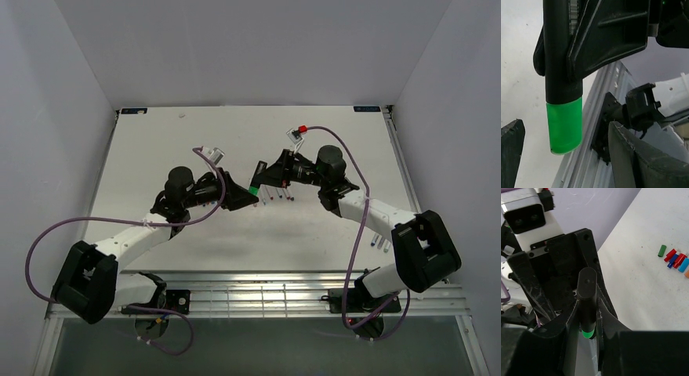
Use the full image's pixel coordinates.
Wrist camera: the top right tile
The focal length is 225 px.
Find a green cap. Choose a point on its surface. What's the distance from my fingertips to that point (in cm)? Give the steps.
Where the fingertips would meet: at (565, 125), depth: about 14.9 cm
Green cap: at (564, 127), depth: about 12.5 cm
Ahead = object depth - fingertip depth = 12.5 - 14.9 = -2.4 cm
Right of the fingertips: about 0.1 cm
Down from the fingertips: about -0.2 cm
Straight-line distance = sqrt(ahead^2 + right^2 + down^2) = sqrt((-2.4)^2 + 0.1^2 + (-0.2)^2) = 2.4 cm
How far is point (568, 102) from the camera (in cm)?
12.0
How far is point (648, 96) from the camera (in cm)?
47.6
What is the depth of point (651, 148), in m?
0.095
